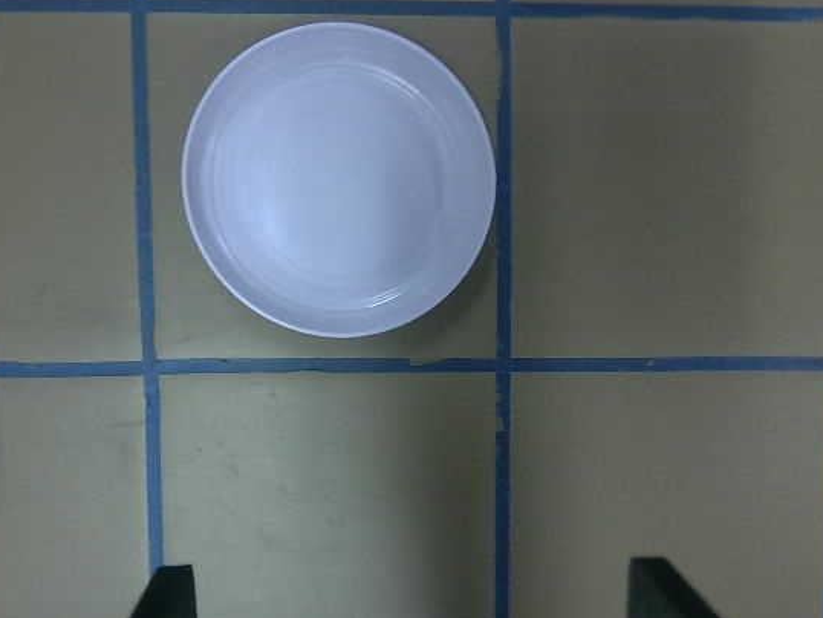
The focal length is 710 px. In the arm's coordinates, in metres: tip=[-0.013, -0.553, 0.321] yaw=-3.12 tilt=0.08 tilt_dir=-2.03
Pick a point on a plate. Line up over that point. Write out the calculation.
Plate: pixel (338, 181)
Going straight down, the gripper lands at: (357, 385)
Offset right in the picture ≈ -0.010 m
Offset up in the picture ≈ 0.139 m
Picture right, in the arm's axes = (cos(yaw), sin(yaw)) = (cos(-3.12), sin(-3.12)) = (-1.000, -0.022)
Picture up, in the arm's axes = (-sin(yaw), cos(yaw)) = (0.022, -1.000)
Move = offset right × picture right + offset up × picture up = -0.010 × (-1.000, -0.022) + 0.139 × (0.022, -1.000) = (0.013, -0.139) m
Target = tip + move = (-0.013, -0.553) + (0.013, -0.139) = (0.000, -0.692) m
Distance to move = √(0.013² + (-0.139)²) = 0.140 m
Lined up to begin with (within 0.02 m)? 0.140 ≥ 0.02, so no
